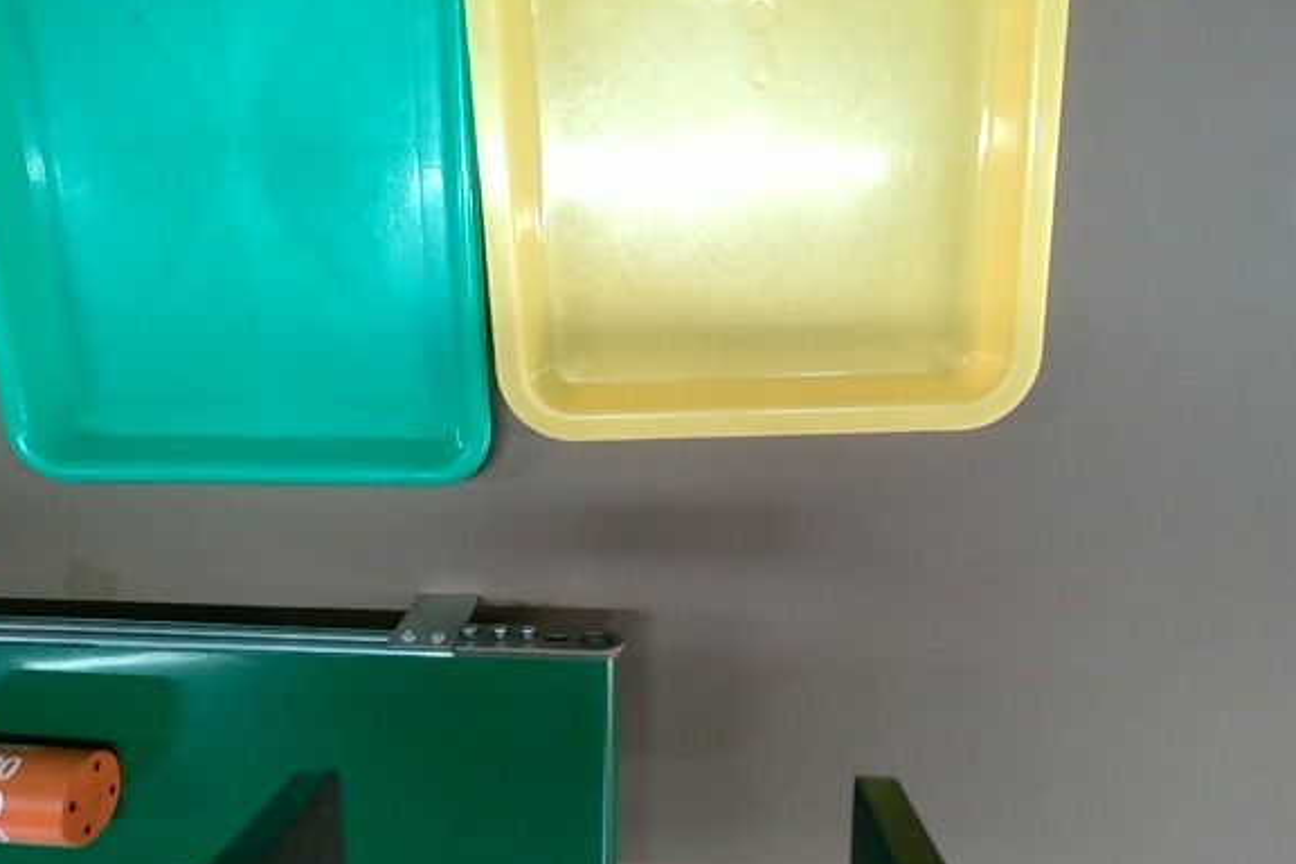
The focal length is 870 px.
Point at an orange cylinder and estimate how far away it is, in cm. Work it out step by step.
Position in the image: (5, 793)
Opposite edges: (24, 842), (30, 748)
Apparent size = √((30 − 24)² + (842 − 748)²) = 94 px
Real size ≈ 4.4 cm
Distance from the camera = focal length × real size / apparent size = 870 × 4.4 / 94 = 40.7 cm
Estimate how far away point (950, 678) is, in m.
0.493
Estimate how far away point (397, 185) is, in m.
0.431
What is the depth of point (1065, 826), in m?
0.516
